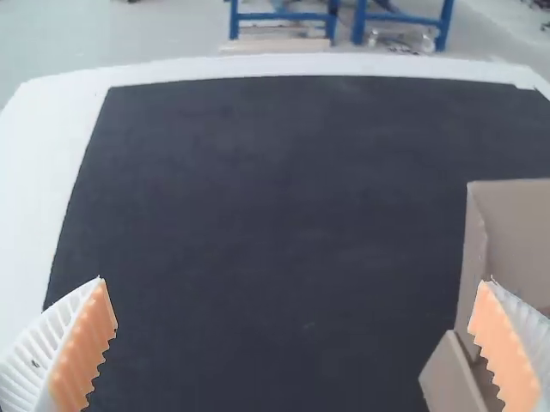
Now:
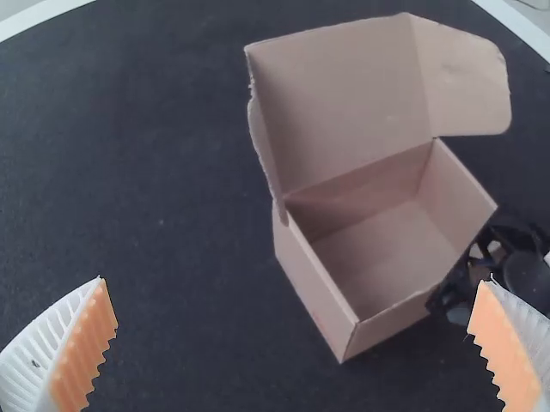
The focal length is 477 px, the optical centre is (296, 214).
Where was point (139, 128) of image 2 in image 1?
[300, 229]
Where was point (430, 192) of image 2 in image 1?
out of view
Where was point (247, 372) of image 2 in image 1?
out of view
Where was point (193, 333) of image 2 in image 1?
out of view
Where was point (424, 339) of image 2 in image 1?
out of view
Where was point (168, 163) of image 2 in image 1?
[328, 274]
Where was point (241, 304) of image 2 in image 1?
out of view
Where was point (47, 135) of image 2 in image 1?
[194, 205]
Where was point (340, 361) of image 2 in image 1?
out of view
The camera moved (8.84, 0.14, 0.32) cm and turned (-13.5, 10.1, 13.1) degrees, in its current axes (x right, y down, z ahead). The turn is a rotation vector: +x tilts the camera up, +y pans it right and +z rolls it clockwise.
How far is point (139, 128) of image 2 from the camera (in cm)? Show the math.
Same point in image 1: (300, 229)
Lens distortion: too large to triangulate
Estimated depth ≈ 55.7 cm
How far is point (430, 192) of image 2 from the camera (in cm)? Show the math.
Same point in image 1: out of view, so can't triangulate
Estimated depth ≈ 47.2 cm
